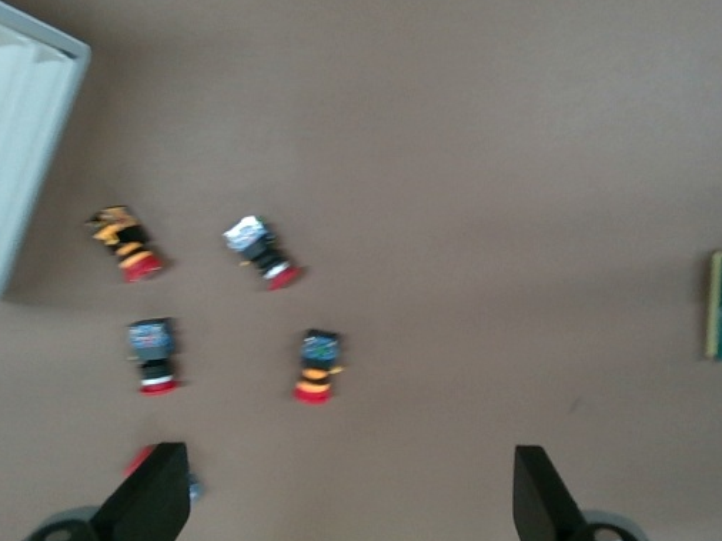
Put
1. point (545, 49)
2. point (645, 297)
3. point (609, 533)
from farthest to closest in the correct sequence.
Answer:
point (645, 297), point (545, 49), point (609, 533)

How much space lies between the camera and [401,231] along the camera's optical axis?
59.8 centimetres

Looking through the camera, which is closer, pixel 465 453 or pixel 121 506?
pixel 121 506

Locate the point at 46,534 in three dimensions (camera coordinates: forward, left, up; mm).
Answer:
(112, 62, -52)

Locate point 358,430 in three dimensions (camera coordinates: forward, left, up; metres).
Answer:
(0.635, 0.002, -0.183)

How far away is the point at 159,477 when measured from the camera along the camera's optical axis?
0.135 m

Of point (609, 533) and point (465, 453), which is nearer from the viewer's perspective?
point (609, 533)

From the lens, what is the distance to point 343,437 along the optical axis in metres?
0.637

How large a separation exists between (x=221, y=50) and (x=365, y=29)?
148 millimetres

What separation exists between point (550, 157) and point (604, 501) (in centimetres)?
41.9

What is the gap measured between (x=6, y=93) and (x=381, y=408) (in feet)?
1.559

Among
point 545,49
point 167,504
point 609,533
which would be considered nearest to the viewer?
point 609,533

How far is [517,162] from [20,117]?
19.07 inches

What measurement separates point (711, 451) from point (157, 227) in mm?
695

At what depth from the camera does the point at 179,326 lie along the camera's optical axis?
611 mm

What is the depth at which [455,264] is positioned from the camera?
1.985 ft

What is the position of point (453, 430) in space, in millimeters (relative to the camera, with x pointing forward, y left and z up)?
(638, -107, -185)

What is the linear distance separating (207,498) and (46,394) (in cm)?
21.3

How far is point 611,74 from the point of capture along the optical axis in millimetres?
574

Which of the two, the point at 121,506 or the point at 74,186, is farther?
the point at 74,186

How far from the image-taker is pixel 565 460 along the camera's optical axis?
25.45 inches

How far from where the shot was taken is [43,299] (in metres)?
0.604

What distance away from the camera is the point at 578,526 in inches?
4.36
